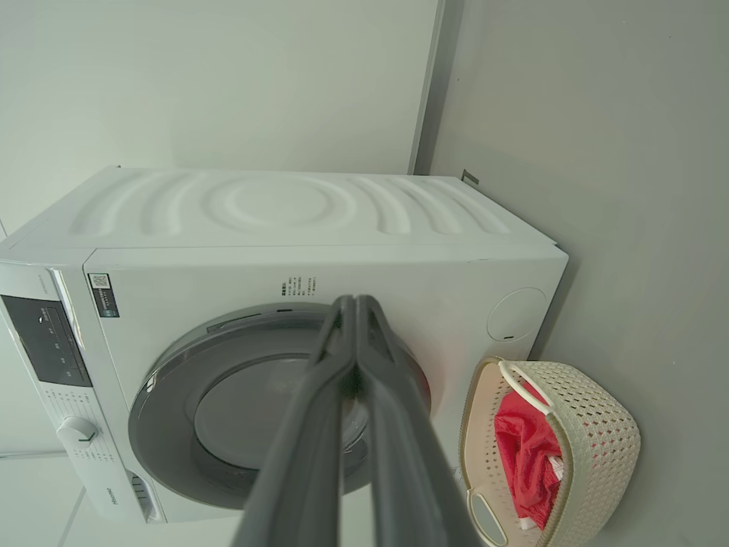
Based on this photo, what's the distance between the spot at [228, 30] and the machine located at [281, 212]? Round it. Don't use digits. Answer: fifty-one centimetres
Please tell me the depth of the spot at [75, 116] as seen from the camera. Round it. Don't use digits. Answer: seventy-three centimetres
which is deeper the spot at [238, 212] or the spot at [266, 270] Answer: the spot at [238, 212]
The machine located at [281, 212] is how far from the camera? Round it. Don't use digits. Answer: fifty-one centimetres
Determine the additional camera distance of the spot at [228, 30] over the spot at [394, 245]. Round it. Don't use digits. Answer: twenty-six centimetres
So how far away from us is the spot at [498, 236] in this picture? Round it. Don't use digits. Answer: fifty-four centimetres
depth of the spot at [693, 230]
Round it. Don't use digits. Answer: forty-one centimetres
Can you measure the spot at [394, 245] to the spot at [75, 116]? Round it. Don't use digits. Answer: seventy-five centimetres
